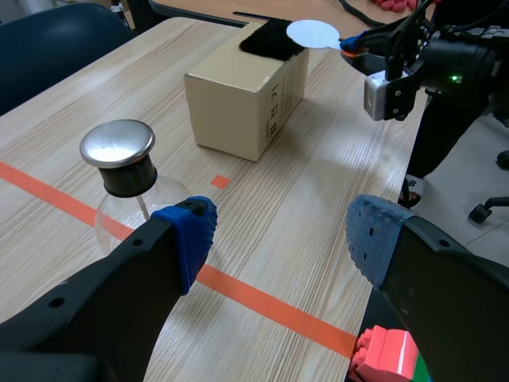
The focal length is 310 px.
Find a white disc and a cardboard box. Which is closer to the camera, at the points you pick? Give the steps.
White disc: at (310, 33), depth ≈ 39.3 cm
Cardboard box: at (242, 95), depth ≈ 34.7 cm
Comparison: 34.7 < 39.3
Answer: cardboard box
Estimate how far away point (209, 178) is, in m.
0.398
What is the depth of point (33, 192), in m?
0.386
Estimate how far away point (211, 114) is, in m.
0.389
